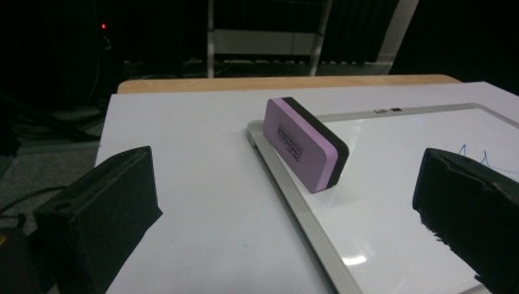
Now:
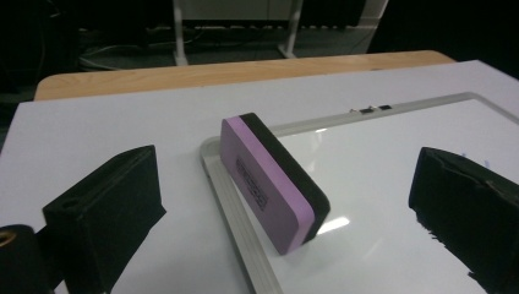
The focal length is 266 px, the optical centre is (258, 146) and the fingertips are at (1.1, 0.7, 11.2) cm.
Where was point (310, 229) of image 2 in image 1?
[334, 168]
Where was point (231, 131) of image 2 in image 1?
[276, 106]
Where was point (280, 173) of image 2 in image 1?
[313, 130]
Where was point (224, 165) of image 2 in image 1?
[266, 138]
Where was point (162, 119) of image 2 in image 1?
[214, 109]
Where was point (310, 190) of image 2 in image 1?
[334, 139]
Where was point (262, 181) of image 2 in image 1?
[299, 137]
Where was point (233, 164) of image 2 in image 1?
[274, 133]
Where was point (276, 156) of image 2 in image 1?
[309, 120]
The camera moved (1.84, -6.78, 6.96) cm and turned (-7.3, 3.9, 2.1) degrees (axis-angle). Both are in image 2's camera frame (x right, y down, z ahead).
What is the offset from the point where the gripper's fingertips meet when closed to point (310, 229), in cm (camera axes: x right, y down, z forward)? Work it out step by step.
Match in image 1: (334, 168)
Lens distortion: small
With the camera's turn undone = (334, 168) rotated by (7.3, -3.9, -2.1) degrees = (315, 132)
Disparity in y = 132 - 229 = -97 px
Pixels from centre = 132 - 146 = -14 px
Depth = (focal length * move down - pixels from centre * move ahead) / disparity = (266 * (-6.78) - (-14) * 6.96) / (-97) = (-1803.48 - (-97.44)) / (-97) = -1706.04 / (-97) = 17.6 cm
Right of the camera = (x - centre x) * depth / focal length = (310 - 258) * 17.6 / 266 = 3.4 cm
Down from the camera = (y - centre y) * depth / focal length = (229 - 146) * 17.6 / 266 = 5.5 cm
Offset = (right, down, depth) - fingertips = (3.4, 5.5, 17.6) - (1.1, 0.7, 11.2) = (2.3, 4.8, 6.4) cm
Between the fingers? no
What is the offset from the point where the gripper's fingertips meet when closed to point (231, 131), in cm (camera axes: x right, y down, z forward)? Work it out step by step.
Match in image 1: (276, 106)
Lens distortion: small
With the camera's turn undone = (276, 106) rotated by (7.3, -3.9, -2.1) degrees = (256, 70)
Disparity in y = 70 - 131 = -61 px
Pixels from centre = 70 - 146 = -76 px
Depth = (focal length * move down - pixels from centre * move ahead) / disparity = (266 * (-6.78) - (-76) * 6.96) / (-61) = (-1803.48 - (-528.96)) / (-61) = -1274.52 / (-61) = 20.9 cm
Right of the camera = (x - centre x) * depth / focal length = (231 - 258) * 20.9 / 266 = -2.1 cm
Down from the camera = (y - centre y) * depth / focal length = (131 - 146) * 20.9 / 266 = -1.2 cm
Offset = (right, down, depth) - fingertips = (-2.1, -1.2, 20.9) - (1.1, 0.7, 11.2) = (-3.2, -1.9, 9.7) cm
Between the fingers? no
